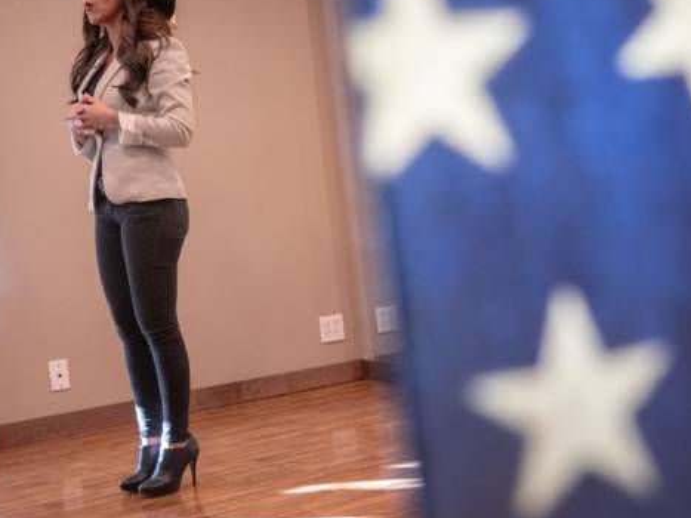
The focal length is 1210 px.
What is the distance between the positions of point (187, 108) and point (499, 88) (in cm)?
202

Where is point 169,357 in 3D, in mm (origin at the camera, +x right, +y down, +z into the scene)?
(-408, 228, 2859)

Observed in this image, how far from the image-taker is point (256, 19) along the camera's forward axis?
4.66 metres

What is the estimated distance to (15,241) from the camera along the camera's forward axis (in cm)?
422

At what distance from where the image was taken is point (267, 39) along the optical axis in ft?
15.3

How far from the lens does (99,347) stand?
4.35m

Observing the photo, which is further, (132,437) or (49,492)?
(132,437)

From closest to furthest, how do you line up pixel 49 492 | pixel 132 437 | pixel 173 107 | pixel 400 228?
pixel 400 228 → pixel 173 107 → pixel 49 492 → pixel 132 437

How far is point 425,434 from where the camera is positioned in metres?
0.83

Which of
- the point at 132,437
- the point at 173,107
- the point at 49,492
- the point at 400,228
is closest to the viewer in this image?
the point at 400,228

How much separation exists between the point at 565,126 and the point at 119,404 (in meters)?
3.66

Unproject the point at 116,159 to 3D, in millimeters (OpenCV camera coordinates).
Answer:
(-519, -227, 2779)

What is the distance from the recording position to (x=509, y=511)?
2.80ft

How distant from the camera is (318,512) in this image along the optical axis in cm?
265

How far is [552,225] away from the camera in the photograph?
0.88m

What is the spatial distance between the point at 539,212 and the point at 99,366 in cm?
364

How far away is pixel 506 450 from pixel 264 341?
383 centimetres

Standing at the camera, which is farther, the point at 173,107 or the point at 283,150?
the point at 283,150

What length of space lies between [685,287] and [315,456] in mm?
2457

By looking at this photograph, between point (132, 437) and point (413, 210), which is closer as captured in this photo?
point (413, 210)

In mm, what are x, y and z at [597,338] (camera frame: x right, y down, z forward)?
(189, 60, 905)

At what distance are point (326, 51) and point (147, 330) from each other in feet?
7.33

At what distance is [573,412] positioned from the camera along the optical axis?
89 cm
